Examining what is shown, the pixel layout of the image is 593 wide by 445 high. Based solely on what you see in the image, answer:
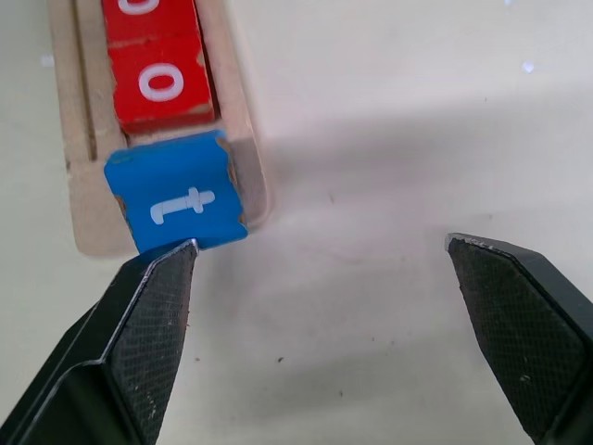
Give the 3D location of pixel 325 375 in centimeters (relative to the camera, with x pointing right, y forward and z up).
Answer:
(1.0, 11.1, -4.7)

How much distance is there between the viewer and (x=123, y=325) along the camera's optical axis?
0.203 ft

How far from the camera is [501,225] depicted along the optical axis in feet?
0.41

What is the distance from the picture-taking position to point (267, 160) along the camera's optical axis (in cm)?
12.8

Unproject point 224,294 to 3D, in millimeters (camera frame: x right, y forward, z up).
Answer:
(-21, 114, -22)

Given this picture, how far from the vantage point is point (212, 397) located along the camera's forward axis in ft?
0.34

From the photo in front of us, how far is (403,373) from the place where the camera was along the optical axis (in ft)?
0.37

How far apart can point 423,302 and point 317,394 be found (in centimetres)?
4.5

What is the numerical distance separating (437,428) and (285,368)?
0.156ft

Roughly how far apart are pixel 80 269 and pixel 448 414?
0.390 feet

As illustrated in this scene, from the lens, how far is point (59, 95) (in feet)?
0.41

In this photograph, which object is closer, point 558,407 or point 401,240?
point 558,407

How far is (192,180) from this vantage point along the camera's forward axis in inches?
4.00

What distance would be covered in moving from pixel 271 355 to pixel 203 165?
0.197 ft

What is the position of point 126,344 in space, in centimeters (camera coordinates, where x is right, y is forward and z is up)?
(-2.8, 6.1, -2.1)

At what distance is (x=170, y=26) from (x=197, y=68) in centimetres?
2.0

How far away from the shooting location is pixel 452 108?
139mm

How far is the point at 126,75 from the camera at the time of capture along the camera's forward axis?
0.12 m

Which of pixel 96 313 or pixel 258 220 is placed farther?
pixel 258 220

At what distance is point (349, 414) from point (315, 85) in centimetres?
11.4
